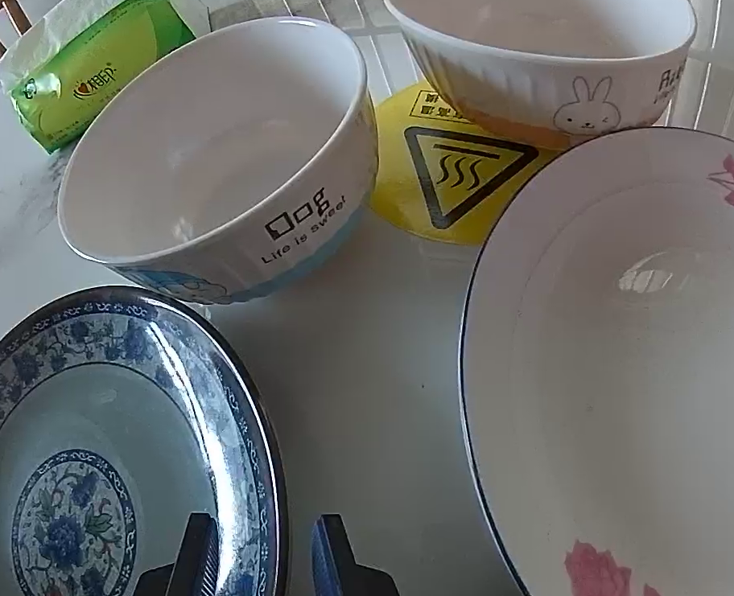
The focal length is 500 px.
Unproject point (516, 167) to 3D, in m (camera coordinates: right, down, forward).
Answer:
(0.059, -0.052, 0.184)

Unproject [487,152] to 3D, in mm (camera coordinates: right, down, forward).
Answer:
(50, -60, 191)

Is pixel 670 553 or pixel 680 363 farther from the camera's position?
pixel 680 363

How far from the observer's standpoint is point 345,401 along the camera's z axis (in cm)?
15.5

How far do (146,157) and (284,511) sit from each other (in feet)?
0.48

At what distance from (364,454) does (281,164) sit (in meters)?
0.12

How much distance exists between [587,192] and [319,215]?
84 mm

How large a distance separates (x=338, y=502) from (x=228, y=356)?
0.181 feet

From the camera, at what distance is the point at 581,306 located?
14.7 centimetres

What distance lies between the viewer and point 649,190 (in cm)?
14.6

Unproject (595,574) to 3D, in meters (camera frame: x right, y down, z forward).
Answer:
(0.062, 0.064, 0.102)

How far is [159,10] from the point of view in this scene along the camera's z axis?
0.23 m

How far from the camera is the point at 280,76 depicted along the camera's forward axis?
0.584 ft

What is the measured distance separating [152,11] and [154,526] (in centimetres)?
26.8

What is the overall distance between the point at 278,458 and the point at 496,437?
0.193ft

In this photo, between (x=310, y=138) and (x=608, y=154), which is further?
(x=310, y=138)

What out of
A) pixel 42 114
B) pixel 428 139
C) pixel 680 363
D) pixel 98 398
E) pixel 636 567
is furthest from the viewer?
pixel 42 114

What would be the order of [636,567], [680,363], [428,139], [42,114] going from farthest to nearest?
[42,114] > [428,139] > [680,363] > [636,567]

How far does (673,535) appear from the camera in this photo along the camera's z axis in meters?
0.11

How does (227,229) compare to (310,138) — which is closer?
(227,229)

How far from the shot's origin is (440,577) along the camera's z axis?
0.402 feet

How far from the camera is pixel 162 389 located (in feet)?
0.53

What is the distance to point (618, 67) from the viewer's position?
118mm
